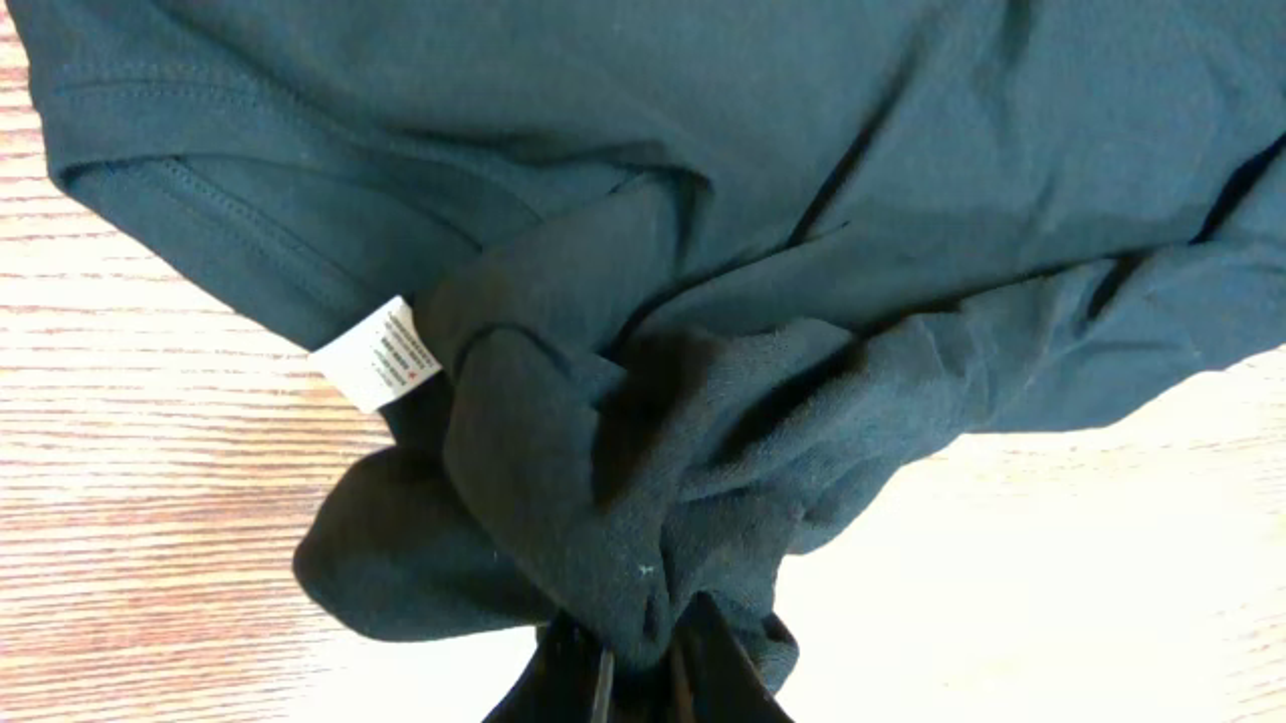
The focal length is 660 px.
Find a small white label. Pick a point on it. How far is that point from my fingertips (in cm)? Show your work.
Where the fingertips would meet: at (638, 594), depth: about 9.5 cm
Small white label: at (376, 362), depth: about 19.6 cm
Forward = object depth - fingertip depth = 19.6 - 9.5 = 10.1 cm
Right of the fingertips: about -8.0 cm
Down from the fingertips: about -3.4 cm
Straight-line distance = sqrt(forward^2 + right^2 + down^2) = sqrt(10.1^2 + (-8.0)^2 + (-3.4)^2) = 13.3 cm
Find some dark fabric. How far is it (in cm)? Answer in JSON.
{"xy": [788, 239], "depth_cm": 22.7}
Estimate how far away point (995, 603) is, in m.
0.295
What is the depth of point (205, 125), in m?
0.169
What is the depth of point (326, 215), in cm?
18.5
